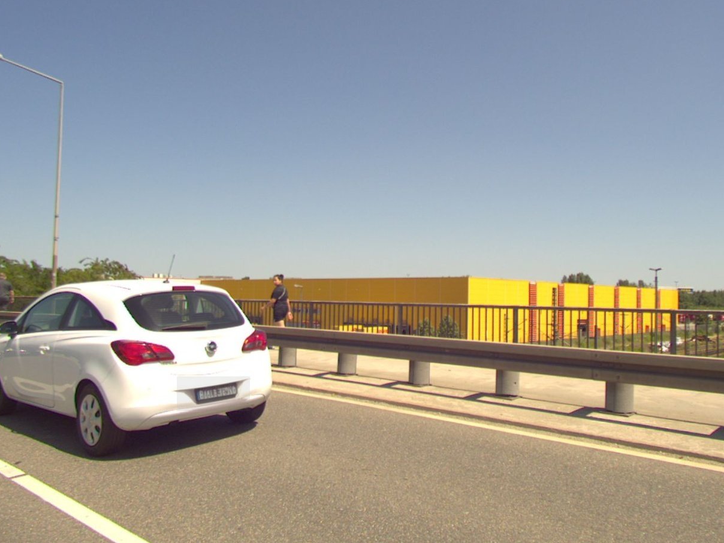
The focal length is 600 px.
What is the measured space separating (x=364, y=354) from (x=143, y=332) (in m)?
3.69

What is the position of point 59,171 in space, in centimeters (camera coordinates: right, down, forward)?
(-1060, -340, 2150)

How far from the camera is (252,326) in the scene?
16.0ft

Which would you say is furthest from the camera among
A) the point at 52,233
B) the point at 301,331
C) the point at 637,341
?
the point at 52,233

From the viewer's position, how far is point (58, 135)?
70.4 ft

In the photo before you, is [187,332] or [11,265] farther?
[11,265]

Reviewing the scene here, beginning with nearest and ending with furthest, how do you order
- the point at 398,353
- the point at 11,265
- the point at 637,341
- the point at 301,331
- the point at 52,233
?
the point at 301,331, the point at 398,353, the point at 637,341, the point at 52,233, the point at 11,265

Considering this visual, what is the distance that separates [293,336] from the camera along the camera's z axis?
5167 millimetres

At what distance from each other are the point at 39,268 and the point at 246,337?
193 ft

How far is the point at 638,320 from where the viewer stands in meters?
8.57

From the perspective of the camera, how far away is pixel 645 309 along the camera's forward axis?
27.7ft

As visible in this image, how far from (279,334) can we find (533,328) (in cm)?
573

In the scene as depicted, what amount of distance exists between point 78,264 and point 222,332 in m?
61.0

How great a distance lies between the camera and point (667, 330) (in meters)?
8.24

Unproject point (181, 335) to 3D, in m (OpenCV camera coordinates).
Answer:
(-1.36, 0.47, 4.59)

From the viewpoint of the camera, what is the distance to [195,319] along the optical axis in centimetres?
476

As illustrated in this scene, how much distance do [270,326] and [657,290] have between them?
4907 cm

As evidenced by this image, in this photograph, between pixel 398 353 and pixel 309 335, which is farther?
pixel 398 353

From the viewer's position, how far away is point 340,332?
8319 mm

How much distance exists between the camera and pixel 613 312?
8.76 metres

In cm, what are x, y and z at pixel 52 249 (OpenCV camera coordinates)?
(-1070, -74, 2124)

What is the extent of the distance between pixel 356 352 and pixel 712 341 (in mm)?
4797

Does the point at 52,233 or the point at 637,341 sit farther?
the point at 52,233
